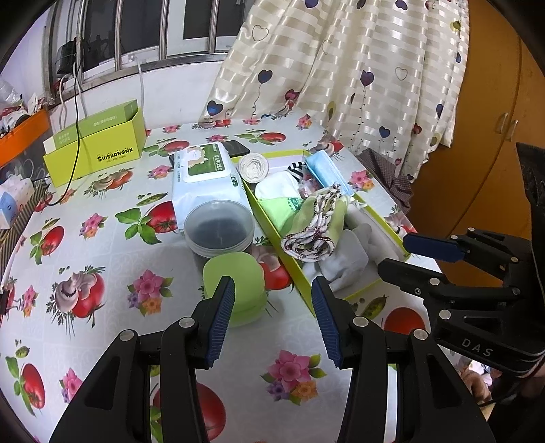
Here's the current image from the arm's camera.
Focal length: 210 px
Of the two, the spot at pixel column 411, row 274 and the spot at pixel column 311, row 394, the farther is the spot at pixel column 311, row 394.
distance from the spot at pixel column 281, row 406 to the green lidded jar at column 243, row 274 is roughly 0.128 m
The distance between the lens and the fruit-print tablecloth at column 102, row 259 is 0.213 m.
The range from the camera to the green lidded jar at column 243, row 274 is 0.163 m.
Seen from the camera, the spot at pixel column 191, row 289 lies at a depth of 0.210 m.
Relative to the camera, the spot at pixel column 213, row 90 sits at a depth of 0.480 m.
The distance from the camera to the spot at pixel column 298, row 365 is 0.166 m.
